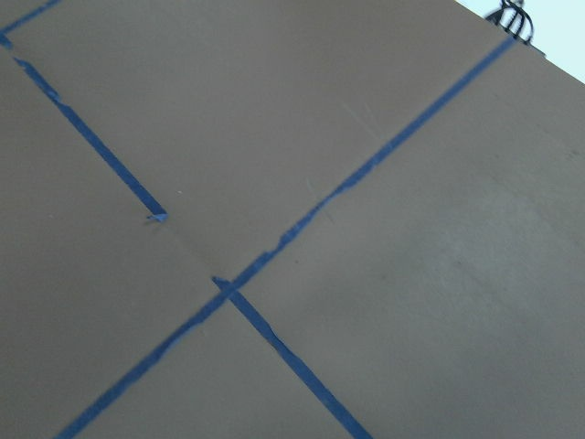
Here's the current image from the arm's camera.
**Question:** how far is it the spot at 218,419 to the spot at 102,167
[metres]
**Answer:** The distance is about 0.245 metres.

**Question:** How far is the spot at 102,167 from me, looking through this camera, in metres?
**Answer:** 0.395 metres.

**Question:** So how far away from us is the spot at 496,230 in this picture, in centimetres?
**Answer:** Its depth is about 36.9 centimetres.

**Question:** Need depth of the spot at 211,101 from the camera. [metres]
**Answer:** About 0.425 metres.

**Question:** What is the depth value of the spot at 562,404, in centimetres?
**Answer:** It's roughly 31.4 centimetres from the lens.

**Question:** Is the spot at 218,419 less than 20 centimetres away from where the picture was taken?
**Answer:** no

